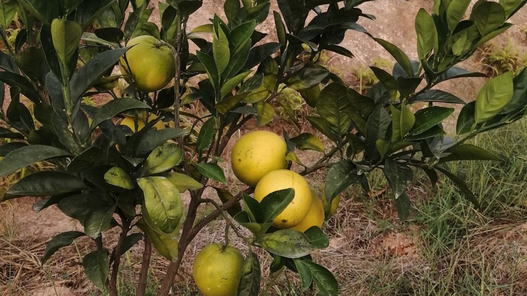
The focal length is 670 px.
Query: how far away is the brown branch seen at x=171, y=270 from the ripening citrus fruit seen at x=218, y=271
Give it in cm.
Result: Best guess: 13.2 cm.
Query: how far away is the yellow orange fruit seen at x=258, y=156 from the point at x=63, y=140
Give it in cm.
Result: Best guess: 22.5 cm.
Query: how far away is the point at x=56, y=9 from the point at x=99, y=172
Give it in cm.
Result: Best guess: 18.8 cm.
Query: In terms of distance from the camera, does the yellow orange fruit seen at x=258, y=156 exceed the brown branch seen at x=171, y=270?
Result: No.
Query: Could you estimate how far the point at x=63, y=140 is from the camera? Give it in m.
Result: The depth is 0.728 m.
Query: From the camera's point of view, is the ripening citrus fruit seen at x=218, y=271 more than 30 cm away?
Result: Yes.
